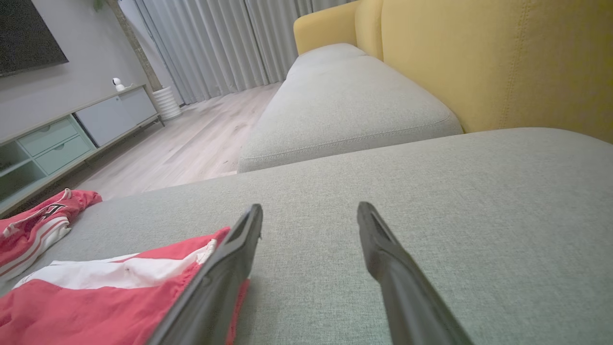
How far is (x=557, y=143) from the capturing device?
0.971ft

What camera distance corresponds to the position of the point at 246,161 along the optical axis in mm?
585

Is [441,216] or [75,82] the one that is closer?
[441,216]

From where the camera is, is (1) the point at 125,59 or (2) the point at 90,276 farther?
(1) the point at 125,59

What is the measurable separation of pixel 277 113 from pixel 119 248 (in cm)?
55.3

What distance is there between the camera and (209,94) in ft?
12.036

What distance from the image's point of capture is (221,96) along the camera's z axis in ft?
11.763

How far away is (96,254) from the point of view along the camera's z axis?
30.7cm

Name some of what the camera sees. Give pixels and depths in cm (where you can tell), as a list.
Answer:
- shorts (96, 297): 20.7 cm
- red garment (33, 225)
- low cabinet (72, 130): 178.5 cm
- wooden floor (191, 144): 193.4 cm
- yellow backrest (479, 58): 45.5 cm

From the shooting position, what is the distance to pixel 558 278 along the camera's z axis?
159mm

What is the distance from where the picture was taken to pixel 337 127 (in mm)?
557

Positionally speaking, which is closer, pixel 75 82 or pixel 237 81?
pixel 75 82

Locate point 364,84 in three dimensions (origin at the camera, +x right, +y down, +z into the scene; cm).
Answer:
(18.7, -35.3, 76.7)

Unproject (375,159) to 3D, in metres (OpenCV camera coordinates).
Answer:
(0.104, -0.049, 0.356)

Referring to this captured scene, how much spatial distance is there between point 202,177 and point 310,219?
4.134 feet

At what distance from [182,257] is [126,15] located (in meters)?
4.023

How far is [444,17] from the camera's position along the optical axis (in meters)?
0.559

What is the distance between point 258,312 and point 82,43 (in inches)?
133.21
